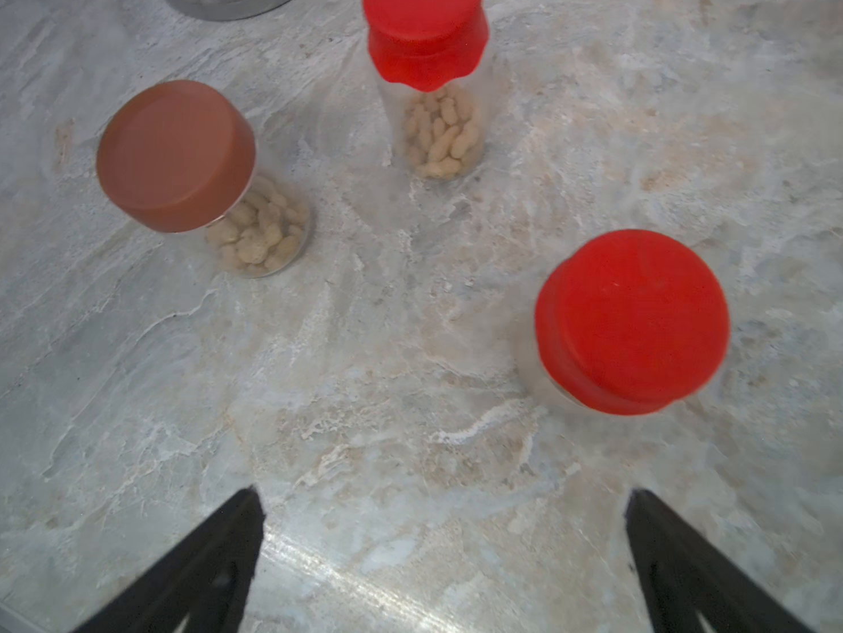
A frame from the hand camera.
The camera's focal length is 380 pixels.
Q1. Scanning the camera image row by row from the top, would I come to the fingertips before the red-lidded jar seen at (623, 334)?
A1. No.

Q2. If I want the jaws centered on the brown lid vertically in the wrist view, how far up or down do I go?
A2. Up: 5.8 cm.

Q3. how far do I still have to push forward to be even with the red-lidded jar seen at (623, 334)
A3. Approx. 6.1 cm.

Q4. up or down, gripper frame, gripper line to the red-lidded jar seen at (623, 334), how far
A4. Up: 0.9 cm.

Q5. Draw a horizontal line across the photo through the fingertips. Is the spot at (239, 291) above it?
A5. Yes.

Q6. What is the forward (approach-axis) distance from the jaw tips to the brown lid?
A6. Approx. 16.2 cm.

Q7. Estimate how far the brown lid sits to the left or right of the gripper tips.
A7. Left: 15.4 cm.

